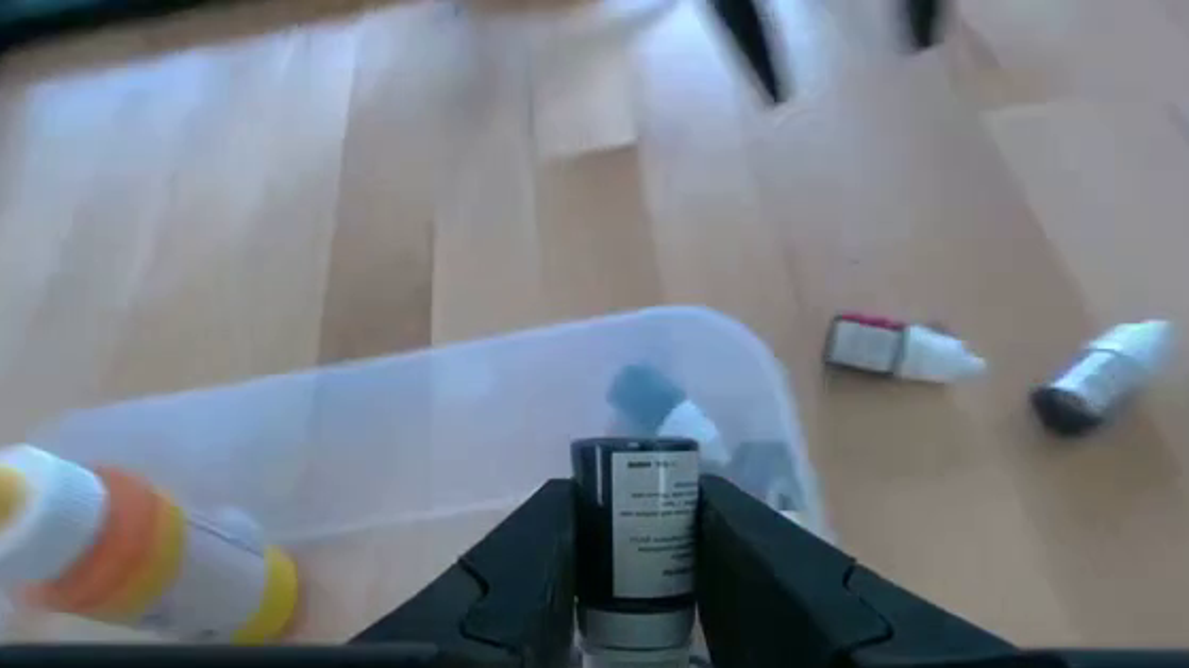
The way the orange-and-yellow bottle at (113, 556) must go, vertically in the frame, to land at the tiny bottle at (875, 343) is up.
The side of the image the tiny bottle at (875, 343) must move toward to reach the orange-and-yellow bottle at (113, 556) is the left.
